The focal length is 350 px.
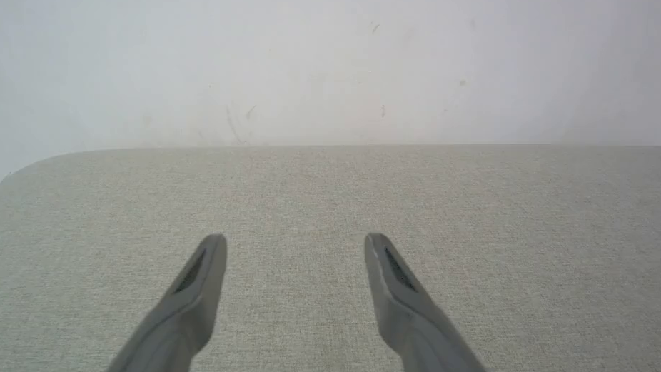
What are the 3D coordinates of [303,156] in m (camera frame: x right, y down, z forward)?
(-0.035, -0.036, 0.447)

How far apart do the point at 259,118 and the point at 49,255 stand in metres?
0.398

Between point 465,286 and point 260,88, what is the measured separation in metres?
0.462

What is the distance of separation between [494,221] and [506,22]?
0.378 meters

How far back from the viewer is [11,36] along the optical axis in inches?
20.53

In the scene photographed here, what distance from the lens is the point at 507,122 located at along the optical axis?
2.113ft

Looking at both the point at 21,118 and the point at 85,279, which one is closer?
the point at 85,279

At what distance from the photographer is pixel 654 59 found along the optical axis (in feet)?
1.951

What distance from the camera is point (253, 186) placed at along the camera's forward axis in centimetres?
37.6

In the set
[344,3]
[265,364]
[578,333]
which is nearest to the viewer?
[265,364]

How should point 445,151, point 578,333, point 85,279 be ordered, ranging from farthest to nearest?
point 445,151 > point 85,279 > point 578,333

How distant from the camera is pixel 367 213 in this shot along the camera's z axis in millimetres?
330

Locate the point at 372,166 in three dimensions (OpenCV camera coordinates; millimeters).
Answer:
(50, -22, 421)

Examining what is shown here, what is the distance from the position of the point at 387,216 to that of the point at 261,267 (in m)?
0.126

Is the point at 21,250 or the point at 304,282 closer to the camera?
the point at 304,282

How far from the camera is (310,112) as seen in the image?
24.38 inches

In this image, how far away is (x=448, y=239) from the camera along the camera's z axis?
0.989ft

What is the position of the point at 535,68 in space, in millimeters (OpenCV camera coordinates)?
(331, -189, 595)

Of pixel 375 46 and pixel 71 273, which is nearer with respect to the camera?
pixel 71 273

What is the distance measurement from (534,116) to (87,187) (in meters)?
0.695

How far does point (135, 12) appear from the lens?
519 millimetres

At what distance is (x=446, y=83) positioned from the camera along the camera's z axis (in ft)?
1.974

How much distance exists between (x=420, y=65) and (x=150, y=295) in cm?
51.4
